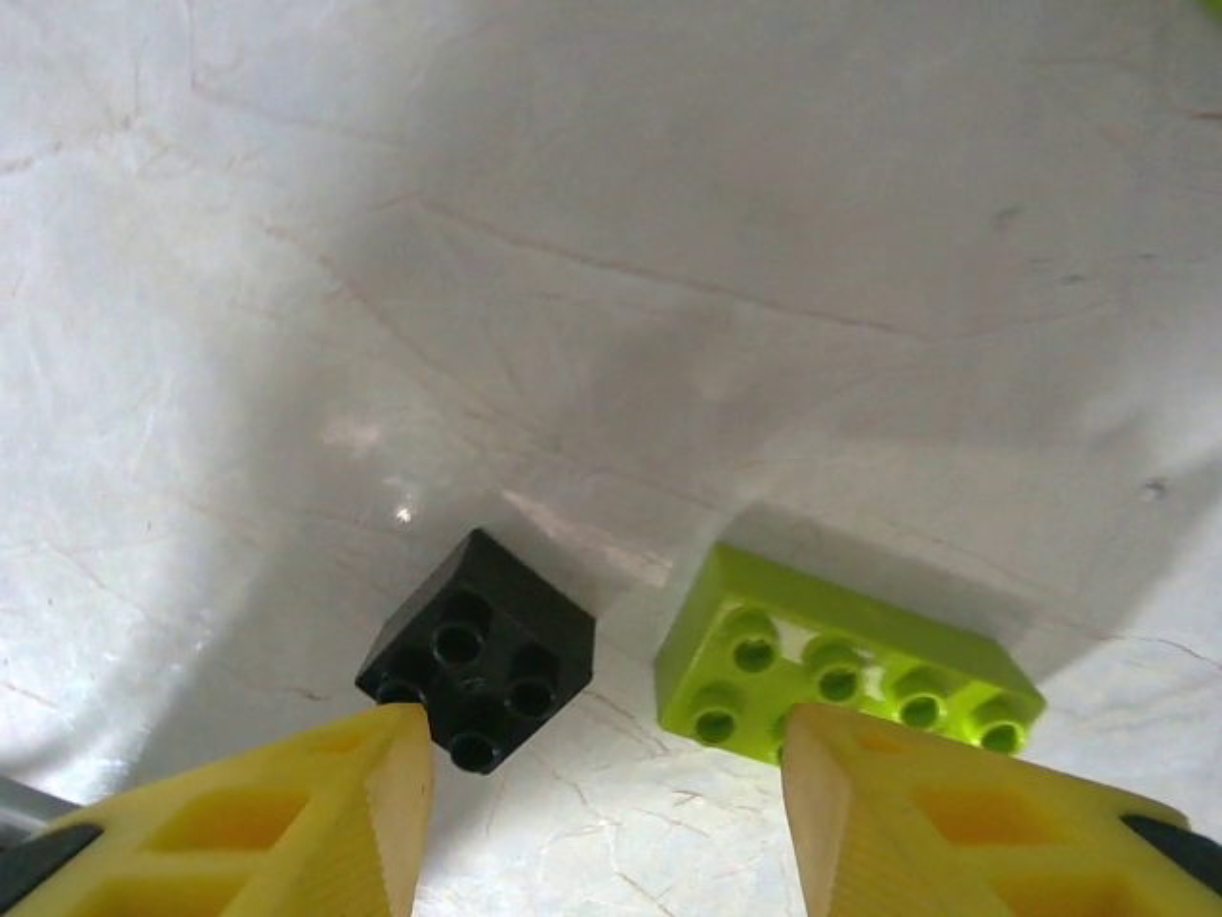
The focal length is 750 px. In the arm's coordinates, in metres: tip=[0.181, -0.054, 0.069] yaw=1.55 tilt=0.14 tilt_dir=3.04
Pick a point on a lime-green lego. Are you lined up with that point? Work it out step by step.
Lime-green lego: at (766, 639)
Spot straight below the gripper: (600, 553)
Offset right in the picture: about 0.028 m
Offset up in the picture: about -0.006 m
Picture right, in the arm's axes = (cos(yaw), sin(yaw)) = (cos(1.55), sin(1.55)) = (0.021, 1.000)
Picture up, in the arm's axes = (-sin(yaw), cos(yaw)) = (-1.000, 0.021)
Move = offset right * picture right + offset up * picture up = 0.028 * (0.021, 1.000) + (-0.006) * (-1.000, 0.021) = (0.007, 0.028) m
New position = tip + move = (0.181, -0.054) + (0.007, 0.028) = (0.188, -0.026) m
Distance to move = sqrt(0.007^2 + 0.028^2) = 0.029 m
Lined up (within 0.02 m)? 0.029 >= 0.02, so no
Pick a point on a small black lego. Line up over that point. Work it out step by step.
Small black lego: at (489, 648)
Spot straight below the gripper: (600, 553)
Offset right in the picture: about -0.020 m
Offset up in the picture: about -0.010 m
Picture right, in the arm's axes = (cos(yaw), sin(yaw)) = (cos(1.55), sin(1.55)) = (0.021, 1.000)
Picture up, in the arm's axes = (-sin(yaw), cos(yaw)) = (-1.000, 0.021)
Move = offset right * picture right + offset up * picture up = -0.020 * (0.021, 1.000) + (-0.010) * (-1.000, 0.021) = (0.010, -0.020) m
New position = tip + move = (0.181, -0.054) + (0.010, -0.020) = (0.191, -0.074) m
Distance to move = sqrt(0.010^2 + (-0.020)^2) = 0.022 m
Lined up before the move (within 0.02 m)? 0.022 >= 0.02, so no
